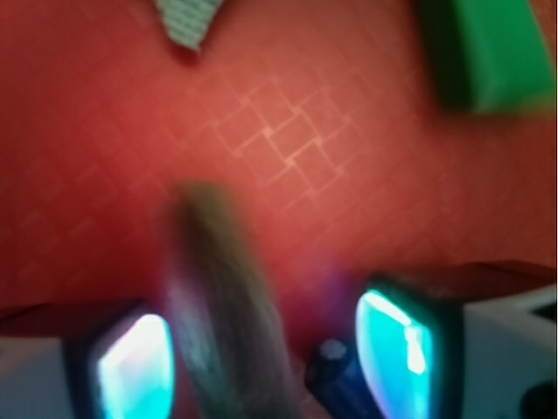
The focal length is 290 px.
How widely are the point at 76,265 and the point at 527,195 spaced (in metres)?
0.13

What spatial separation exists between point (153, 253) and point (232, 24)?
60 millimetres

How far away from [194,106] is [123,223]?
1.29 inches

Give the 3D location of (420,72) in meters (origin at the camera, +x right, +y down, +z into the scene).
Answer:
(0.044, -0.040, 0.078)

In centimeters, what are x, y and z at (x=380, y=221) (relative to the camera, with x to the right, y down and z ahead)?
(3.1, 0.2, 7.7)

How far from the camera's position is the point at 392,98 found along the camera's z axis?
0.08 meters

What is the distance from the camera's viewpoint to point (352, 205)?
0.08 m

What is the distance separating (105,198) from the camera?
6.7 centimetres

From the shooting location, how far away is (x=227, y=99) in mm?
70

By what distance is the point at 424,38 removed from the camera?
0.254 ft

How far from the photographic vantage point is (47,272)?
0.07 m

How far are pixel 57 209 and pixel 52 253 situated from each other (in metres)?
0.01

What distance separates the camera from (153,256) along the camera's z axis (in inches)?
2.71

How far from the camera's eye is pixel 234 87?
0.07 m

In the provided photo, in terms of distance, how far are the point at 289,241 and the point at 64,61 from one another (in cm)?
7.0

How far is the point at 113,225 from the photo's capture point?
0.223 feet

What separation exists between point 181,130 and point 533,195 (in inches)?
4.26

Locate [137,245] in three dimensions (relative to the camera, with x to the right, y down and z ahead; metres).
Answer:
(-0.031, 0.008, 0.069)
